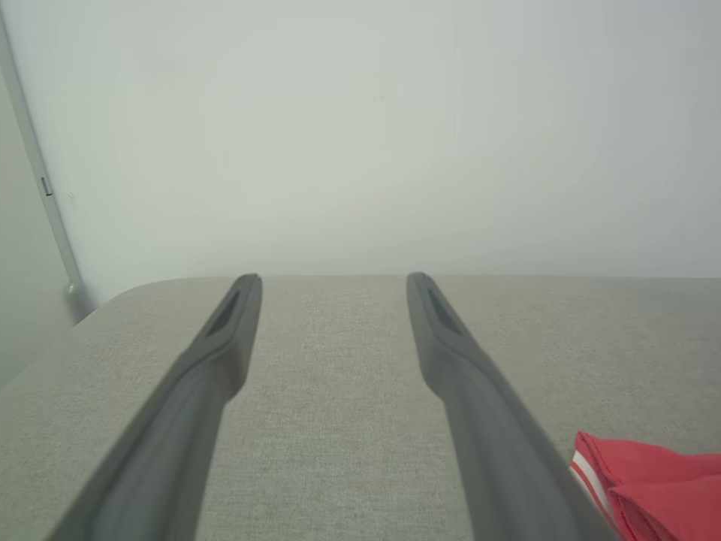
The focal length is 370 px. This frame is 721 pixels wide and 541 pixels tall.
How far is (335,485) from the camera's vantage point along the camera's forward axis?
0.25 metres

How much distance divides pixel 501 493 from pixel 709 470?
0.29 meters

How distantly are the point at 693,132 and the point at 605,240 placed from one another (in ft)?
0.77

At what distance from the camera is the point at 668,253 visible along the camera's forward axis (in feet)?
2.41

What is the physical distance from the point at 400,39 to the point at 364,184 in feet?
0.80

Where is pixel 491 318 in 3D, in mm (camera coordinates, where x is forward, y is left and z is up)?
(423, -148, -54)

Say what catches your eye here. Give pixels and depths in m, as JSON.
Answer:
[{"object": "garment", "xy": [695, 488], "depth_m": 0.217}]

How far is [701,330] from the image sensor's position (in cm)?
40.0

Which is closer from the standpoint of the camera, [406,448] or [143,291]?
[406,448]

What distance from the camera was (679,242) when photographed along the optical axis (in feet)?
2.38

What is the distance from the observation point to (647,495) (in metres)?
0.21

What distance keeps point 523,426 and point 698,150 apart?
2.832ft

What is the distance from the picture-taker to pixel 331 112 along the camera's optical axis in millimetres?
633

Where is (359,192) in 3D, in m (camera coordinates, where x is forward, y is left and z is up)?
(0.691, 0.002, 0.148)

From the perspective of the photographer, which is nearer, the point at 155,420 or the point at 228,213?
the point at 155,420

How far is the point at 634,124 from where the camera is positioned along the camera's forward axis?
634 millimetres

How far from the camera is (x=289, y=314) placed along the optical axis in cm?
43.2

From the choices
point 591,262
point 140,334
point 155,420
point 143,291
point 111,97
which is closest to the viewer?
point 155,420
